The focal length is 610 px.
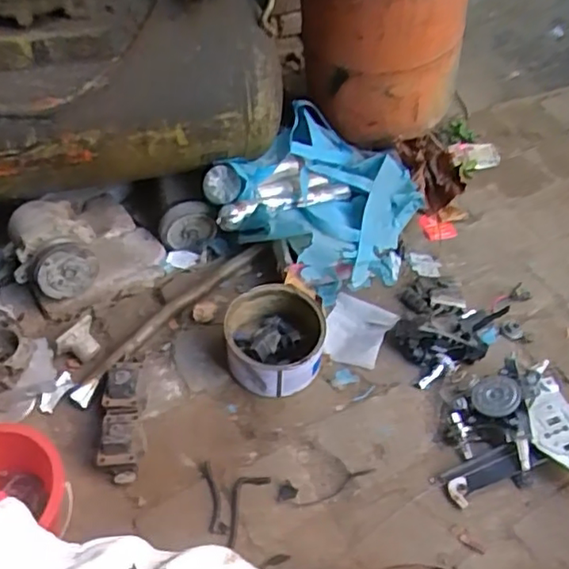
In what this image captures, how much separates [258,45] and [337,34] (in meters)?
0.177

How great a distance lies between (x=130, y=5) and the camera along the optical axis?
3.043ft

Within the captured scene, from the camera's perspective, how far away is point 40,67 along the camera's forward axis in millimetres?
856

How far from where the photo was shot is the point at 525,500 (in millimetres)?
842

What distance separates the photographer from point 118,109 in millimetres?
924

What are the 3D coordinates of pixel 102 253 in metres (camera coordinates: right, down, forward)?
(-0.334, -0.058, 1.118)

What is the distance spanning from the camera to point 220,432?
0.906 m

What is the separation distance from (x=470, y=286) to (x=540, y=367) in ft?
0.704

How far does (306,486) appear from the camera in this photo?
0.863m

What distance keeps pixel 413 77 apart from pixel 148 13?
1.698 feet

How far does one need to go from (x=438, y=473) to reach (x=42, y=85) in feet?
2.602

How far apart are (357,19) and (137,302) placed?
640 millimetres

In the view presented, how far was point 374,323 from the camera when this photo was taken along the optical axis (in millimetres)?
1034

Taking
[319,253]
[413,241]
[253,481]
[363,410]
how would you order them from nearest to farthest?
[253,481] → [363,410] → [319,253] → [413,241]

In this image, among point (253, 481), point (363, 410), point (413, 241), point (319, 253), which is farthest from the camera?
point (413, 241)

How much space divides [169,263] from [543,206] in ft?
2.504

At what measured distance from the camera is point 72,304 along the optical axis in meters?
1.033

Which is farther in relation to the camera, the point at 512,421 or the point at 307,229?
the point at 307,229

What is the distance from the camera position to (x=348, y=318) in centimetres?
104.7

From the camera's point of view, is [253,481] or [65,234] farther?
[65,234]

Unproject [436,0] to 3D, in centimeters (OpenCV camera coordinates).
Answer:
(27.4, -51.2, 109.7)

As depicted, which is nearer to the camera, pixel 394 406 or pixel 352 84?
pixel 394 406

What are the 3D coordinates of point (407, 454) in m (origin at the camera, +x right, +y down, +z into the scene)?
(0.181, 0.250, 0.893)
